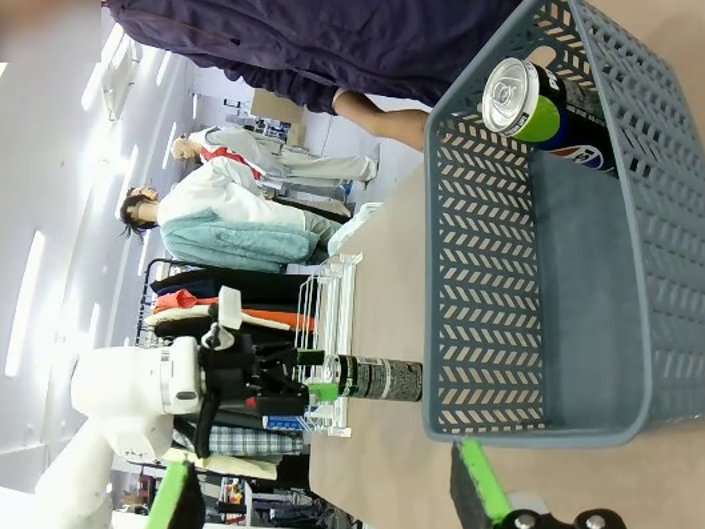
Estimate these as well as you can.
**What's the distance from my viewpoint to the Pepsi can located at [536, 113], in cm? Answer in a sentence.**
The Pepsi can located at [536, 113] has a depth from the camera of 31.0 centimetres.

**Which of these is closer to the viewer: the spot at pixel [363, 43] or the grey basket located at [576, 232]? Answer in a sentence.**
Checking the spot at pixel [363, 43] against the grey basket located at [576, 232], the one with less depth is the grey basket located at [576, 232].

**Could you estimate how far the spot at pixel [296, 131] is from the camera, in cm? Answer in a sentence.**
In this image, the depth of the spot at pixel [296, 131] is roughly 567.2 centimetres.

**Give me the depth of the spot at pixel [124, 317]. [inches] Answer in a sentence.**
The spot at pixel [124, 317] is at a depth of 196.8 inches.

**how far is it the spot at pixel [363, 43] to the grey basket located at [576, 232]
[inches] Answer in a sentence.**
Measured in 3D, the distance from the spot at pixel [363, 43] to the grey basket located at [576, 232] is 17.0 inches.

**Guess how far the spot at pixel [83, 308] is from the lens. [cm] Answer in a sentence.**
In this image, the depth of the spot at pixel [83, 308] is roughly 408.6 centimetres.

